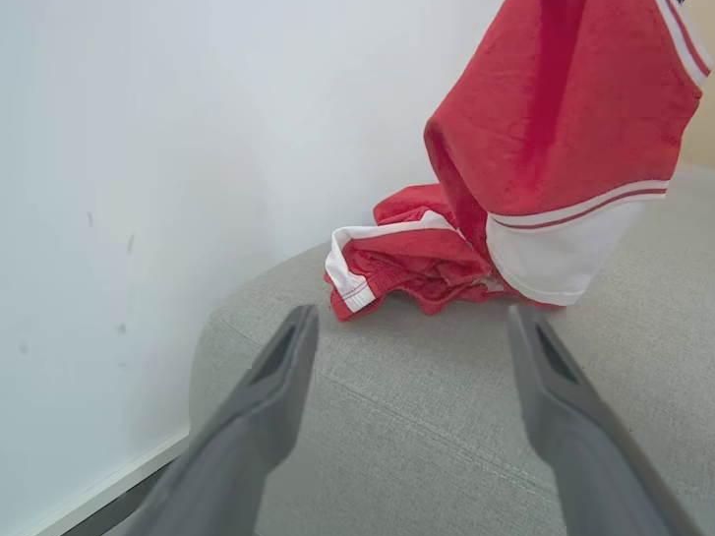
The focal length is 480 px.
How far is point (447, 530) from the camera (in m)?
0.335
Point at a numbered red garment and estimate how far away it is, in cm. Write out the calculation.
Pixel: (555, 126)
Edges: (460, 78), (647, 205)
Size in pixels = √((647 − 460)² + (205 − 78)²) = 226 px
Physical size ≈ 14.4 cm
Depth = focal length × physical size ÷ size in pixels = 480 × 14.4 ÷ 226 = 30.6 cm
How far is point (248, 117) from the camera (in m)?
0.577
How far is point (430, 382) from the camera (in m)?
0.371
